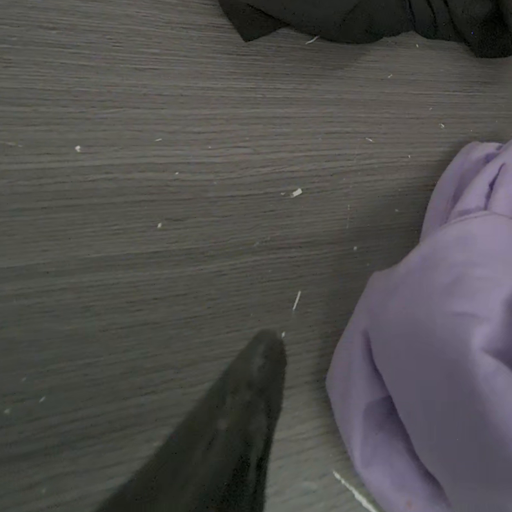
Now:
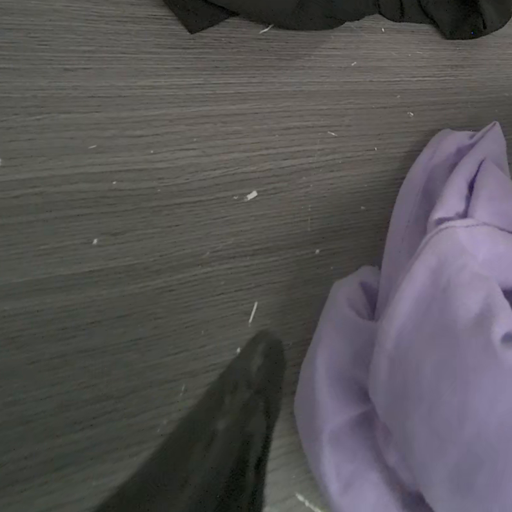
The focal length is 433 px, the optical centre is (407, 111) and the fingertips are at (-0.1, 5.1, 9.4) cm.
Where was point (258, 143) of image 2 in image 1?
[303, 145]
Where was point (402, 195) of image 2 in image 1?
[433, 200]
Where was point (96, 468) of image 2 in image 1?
[157, 430]
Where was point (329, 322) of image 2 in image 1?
[363, 312]
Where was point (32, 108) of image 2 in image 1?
[107, 102]
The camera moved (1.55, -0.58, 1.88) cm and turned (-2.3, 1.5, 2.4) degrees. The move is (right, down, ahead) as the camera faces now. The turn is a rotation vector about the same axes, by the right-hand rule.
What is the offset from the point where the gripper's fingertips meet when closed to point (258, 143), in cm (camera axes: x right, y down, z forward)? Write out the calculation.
In image 1: (303, 145)
Lens distortion: small
Without the rotation = (303, 145) rotated by (2.3, -1.5, -2.4) degrees = (292, 132)
Shift in x = 292 - 258 = 34 px
Pixels from centre = 292 - 407 = -115 px
Depth = (focal length * move right - pixels from centre * move ahead) / shift = (433 * 1.55 - (-115) * 1.88) / 34 = (671.15 - (-216.2)) / 34 = 887.35 / 34 = 26.1 cm
Right of the camera = (x - centre x) * depth / focal length = (258 - 407) * 26.1 / 433 = -9.0 cm
Down from the camera = (y - centre y) * depth / focal length = (143 - 111) * 26.1 / 433 = 1.9 cm
From the fingertips = (right, down, depth) - fingertips = (-9.0, 1.9, 26.1) - (-0.1, 5.1, 9.4) = (-8.9, -3.2, 16.7) cm
Would closing now pinch that exact spot? no
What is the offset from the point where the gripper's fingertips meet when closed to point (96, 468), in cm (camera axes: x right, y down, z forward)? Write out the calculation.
In image 1: (157, 430)
Lens distortion: small
Without the rotation = (157, 430) rotated by (2.3, -1.5, -2.4) degrees = (162, 419)
Shift in x = 162 - 96 = 66 px
Pixels from centre = 162 - 407 = -245 px
Depth = (focal length * move right - pixels from centre * move ahead) / shift = (433 * 1.55 - (-245) * 1.88) / 66 = (671.15 - (-460.6)) / 66 = 1131.75 / 66 = 17.1 cm
Right of the camera ≈ -12.4 cm
Down from the camera ≈ 13.3 cm
From the fingertips = (right, down, depth) - fingertips = (-12.4, 13.3, 17.1) - (-0.1, 5.1, 9.4) = (-12.3, 8.2, 7.7) cm
Would closing now pinch that exact spot? no
